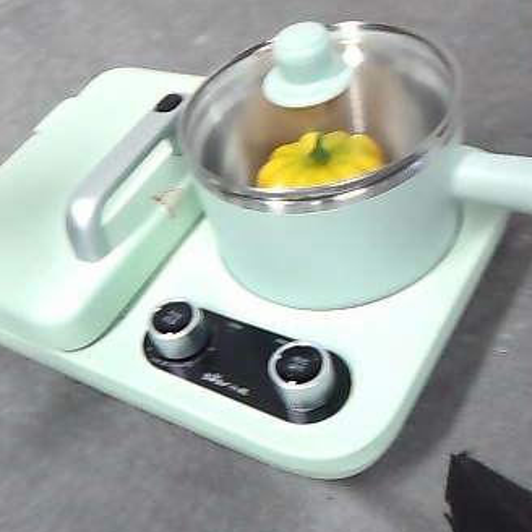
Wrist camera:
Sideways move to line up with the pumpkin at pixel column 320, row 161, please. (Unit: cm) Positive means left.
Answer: -7.6
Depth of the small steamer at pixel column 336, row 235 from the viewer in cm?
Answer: 39.0
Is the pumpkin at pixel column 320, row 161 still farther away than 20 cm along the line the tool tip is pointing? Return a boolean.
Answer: True
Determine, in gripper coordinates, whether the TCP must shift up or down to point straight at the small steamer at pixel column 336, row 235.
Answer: down
